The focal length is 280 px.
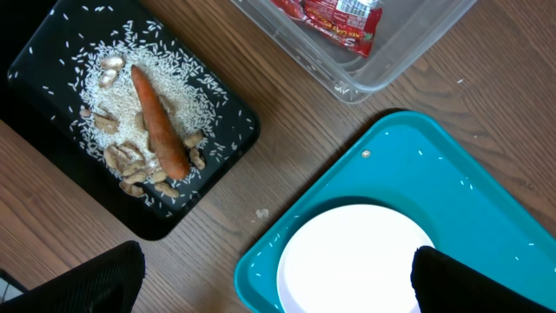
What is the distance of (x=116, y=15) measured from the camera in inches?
11.81

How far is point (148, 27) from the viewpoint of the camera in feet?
0.984

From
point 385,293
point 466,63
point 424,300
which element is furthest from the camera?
point 385,293

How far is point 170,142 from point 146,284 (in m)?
0.198

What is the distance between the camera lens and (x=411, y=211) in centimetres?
32.5

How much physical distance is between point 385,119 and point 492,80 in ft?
0.408

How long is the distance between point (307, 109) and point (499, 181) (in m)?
0.234

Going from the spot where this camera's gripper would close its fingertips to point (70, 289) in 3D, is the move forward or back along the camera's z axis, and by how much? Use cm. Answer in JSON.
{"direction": "back", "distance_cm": 3.2}

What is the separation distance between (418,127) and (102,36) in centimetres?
35.8

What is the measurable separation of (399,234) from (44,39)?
0.454m

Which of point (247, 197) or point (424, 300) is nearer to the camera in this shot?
point (424, 300)

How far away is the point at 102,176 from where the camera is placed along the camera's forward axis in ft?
1.076

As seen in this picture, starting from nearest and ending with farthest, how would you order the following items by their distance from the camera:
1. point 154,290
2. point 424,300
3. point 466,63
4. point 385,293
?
1. point 424,300
2. point 466,63
3. point 385,293
4. point 154,290

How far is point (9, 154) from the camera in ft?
1.106

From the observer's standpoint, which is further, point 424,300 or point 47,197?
point 47,197

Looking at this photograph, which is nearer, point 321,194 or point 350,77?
point 350,77

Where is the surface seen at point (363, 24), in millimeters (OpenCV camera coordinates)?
(82, -129, 273)

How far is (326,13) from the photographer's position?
27.2cm

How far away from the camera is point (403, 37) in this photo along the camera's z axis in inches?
11.53

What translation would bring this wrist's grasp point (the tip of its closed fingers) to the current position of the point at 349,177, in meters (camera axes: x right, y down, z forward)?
(0.081, -0.011, 0.226)

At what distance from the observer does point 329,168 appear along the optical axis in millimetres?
310

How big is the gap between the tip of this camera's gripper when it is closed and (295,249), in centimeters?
24.6

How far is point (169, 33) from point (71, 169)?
18.7cm

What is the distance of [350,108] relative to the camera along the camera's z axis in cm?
31.1

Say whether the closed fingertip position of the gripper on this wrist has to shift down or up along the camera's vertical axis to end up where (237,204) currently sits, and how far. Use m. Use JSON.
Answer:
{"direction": "down", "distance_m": 0.022}

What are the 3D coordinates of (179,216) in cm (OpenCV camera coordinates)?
(-12.0, 7.1, 33.7)

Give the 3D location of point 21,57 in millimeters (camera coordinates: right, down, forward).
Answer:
(-291, -112, 315)
